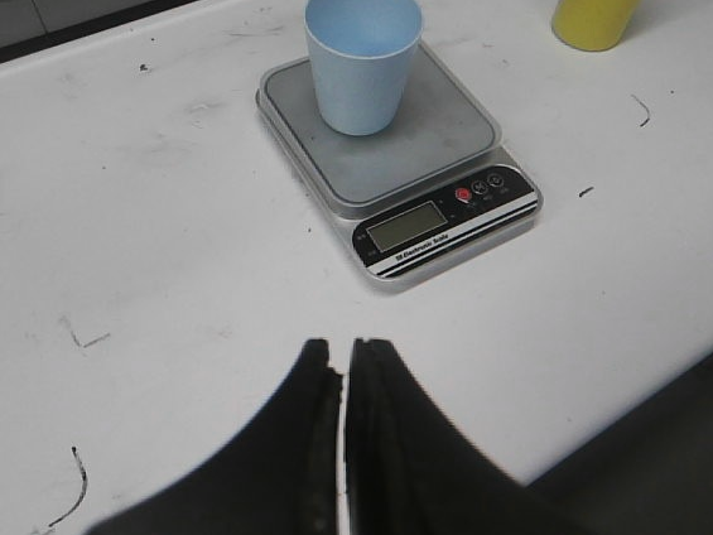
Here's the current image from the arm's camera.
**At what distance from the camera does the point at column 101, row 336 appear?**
Roughly 39.6 centimeters.

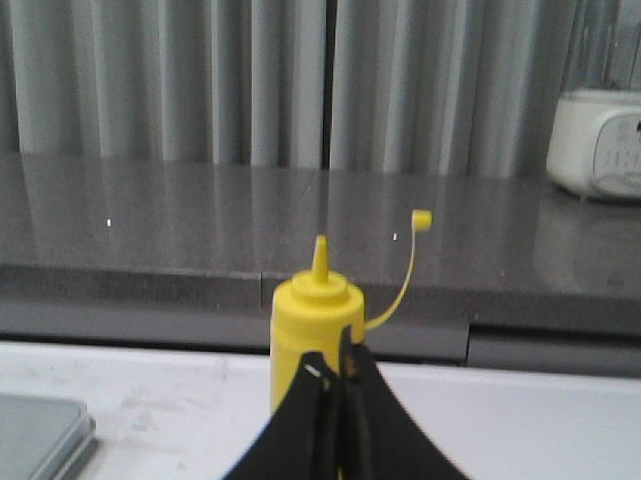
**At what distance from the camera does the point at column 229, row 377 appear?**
Roughly 58.6 centimeters.

